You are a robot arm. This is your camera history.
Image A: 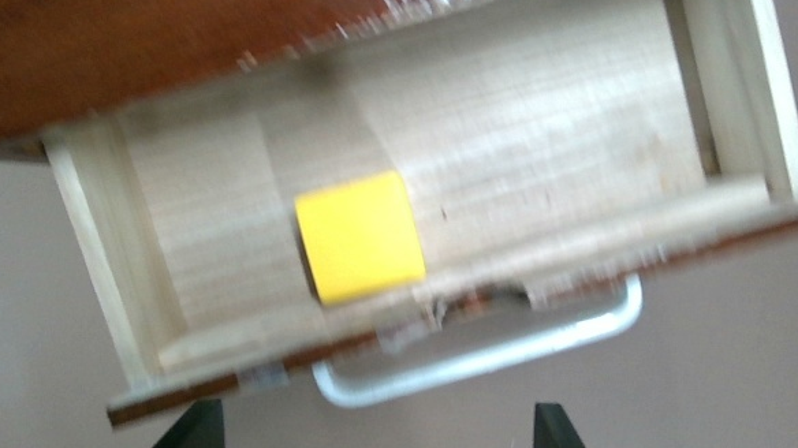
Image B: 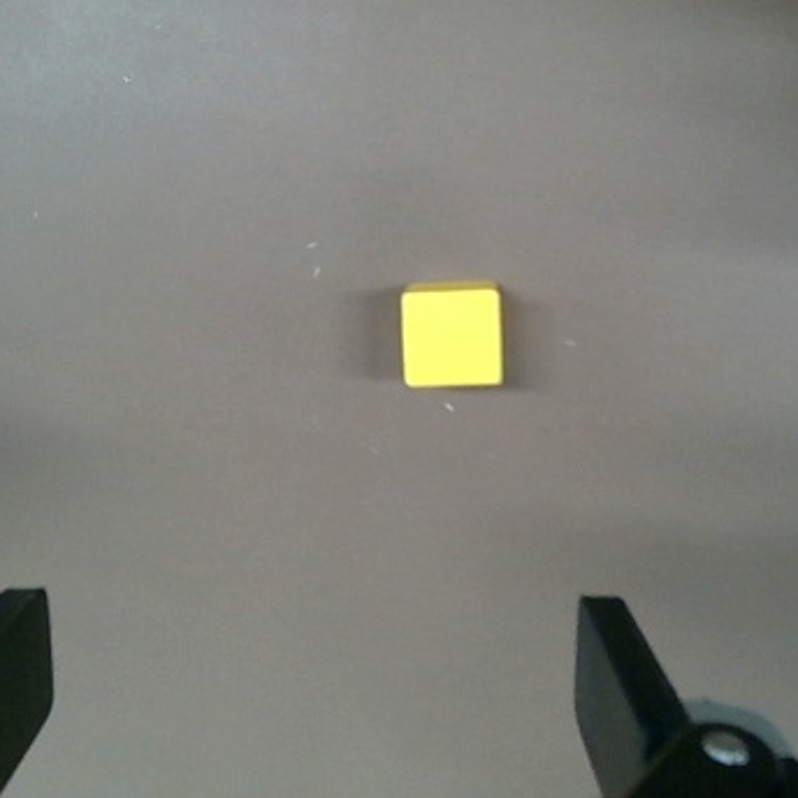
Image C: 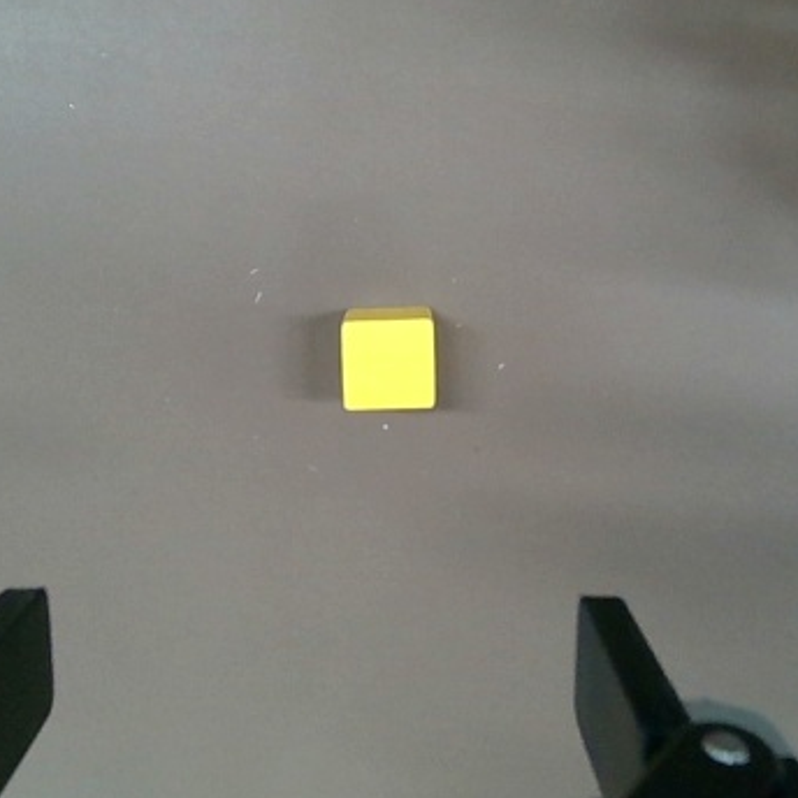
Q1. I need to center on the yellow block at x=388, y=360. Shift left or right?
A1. right

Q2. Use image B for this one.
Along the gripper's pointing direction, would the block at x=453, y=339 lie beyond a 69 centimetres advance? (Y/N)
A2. N

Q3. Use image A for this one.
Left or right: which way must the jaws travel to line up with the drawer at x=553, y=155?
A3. right

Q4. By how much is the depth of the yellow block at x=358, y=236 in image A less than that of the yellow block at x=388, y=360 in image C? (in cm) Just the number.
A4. 23.7

